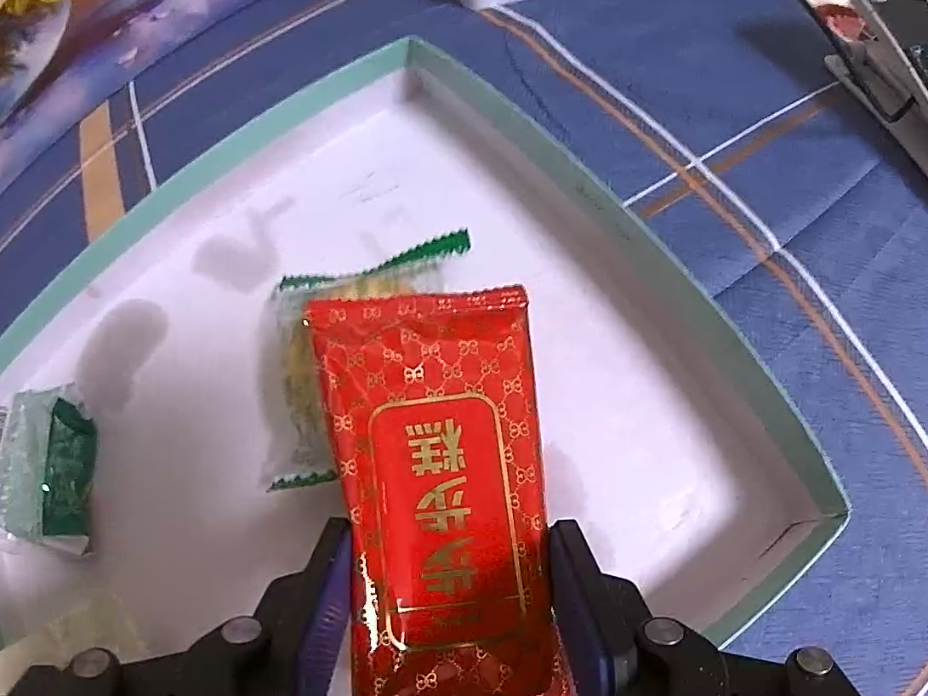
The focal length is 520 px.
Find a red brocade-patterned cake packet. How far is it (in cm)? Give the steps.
Pixel: (429, 388)
Opposite edges: (350, 518), (543, 502)
Span in pixels = sqrt((543 - 350)**2 + (518 - 502)**2) = 194 px
True span ~ 4.5 cm
Depth = focal length * true span / span in pixels = 520 * 4.5 / 194 = 12.1 cm
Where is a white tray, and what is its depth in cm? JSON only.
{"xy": [698, 487], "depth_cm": 14.3}
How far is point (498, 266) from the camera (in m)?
0.173
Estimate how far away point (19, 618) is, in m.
0.162
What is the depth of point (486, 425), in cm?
12.2
